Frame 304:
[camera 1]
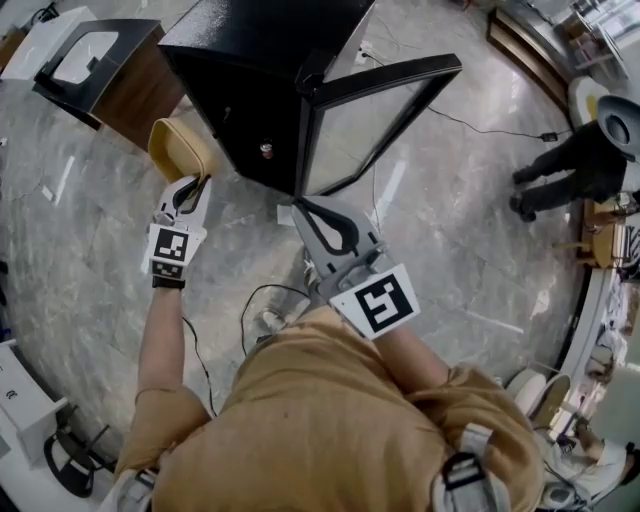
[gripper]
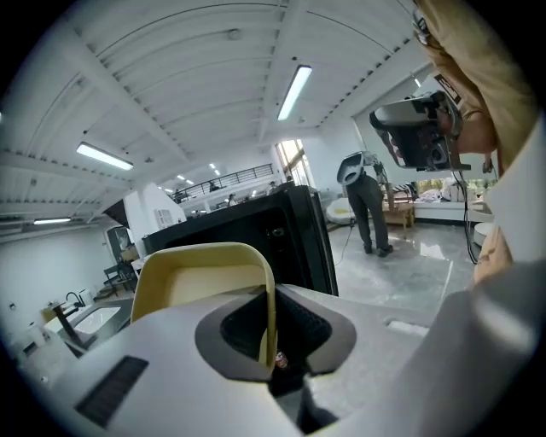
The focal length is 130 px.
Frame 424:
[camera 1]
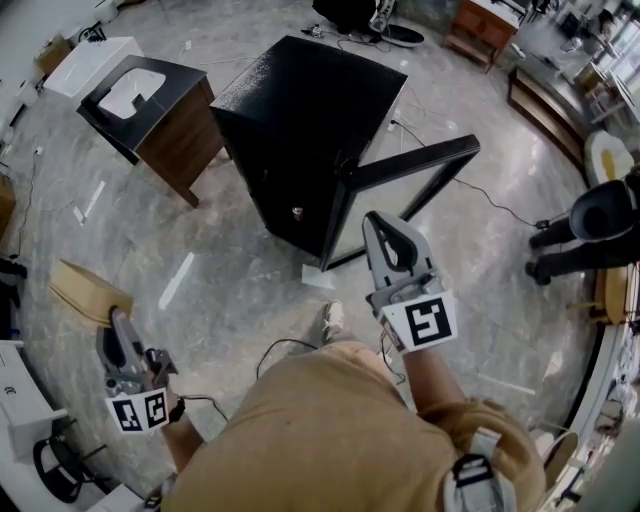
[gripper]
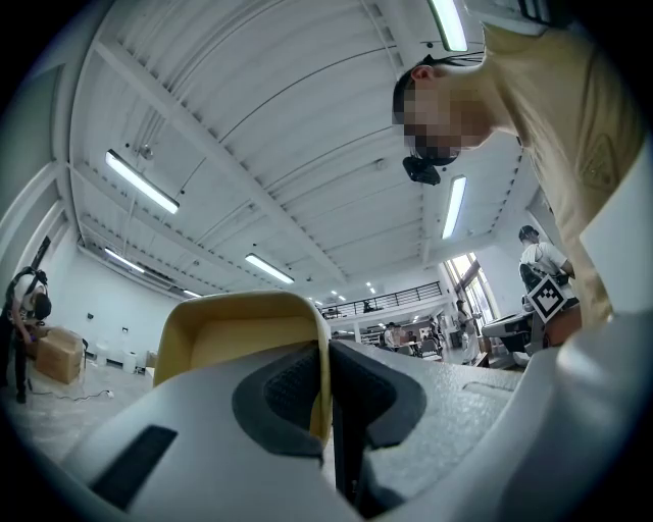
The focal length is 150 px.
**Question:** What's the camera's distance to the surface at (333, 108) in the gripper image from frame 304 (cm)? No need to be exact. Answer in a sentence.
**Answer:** The depth is 254 cm.

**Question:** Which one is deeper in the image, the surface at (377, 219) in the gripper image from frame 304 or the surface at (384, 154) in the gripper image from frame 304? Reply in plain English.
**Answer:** The surface at (384, 154) in the gripper image from frame 304, by depth.

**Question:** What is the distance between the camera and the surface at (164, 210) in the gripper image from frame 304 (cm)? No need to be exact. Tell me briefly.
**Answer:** About 407 cm from the camera.

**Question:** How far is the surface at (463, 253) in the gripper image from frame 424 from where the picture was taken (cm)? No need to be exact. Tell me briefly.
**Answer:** About 289 cm from the camera.

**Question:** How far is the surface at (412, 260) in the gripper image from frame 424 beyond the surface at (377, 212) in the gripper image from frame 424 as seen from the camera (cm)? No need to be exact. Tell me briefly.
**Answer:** About 116 cm further away.

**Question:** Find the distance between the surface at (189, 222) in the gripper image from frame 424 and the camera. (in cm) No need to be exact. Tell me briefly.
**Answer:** Depth: 199 cm.

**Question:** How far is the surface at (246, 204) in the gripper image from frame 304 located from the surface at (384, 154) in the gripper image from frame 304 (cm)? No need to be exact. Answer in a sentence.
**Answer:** They're about 354 cm apart.

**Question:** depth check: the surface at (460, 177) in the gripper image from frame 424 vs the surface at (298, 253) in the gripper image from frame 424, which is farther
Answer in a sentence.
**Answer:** The surface at (298, 253) in the gripper image from frame 424, it's more distant.

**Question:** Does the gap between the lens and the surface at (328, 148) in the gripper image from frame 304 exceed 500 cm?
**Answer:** No

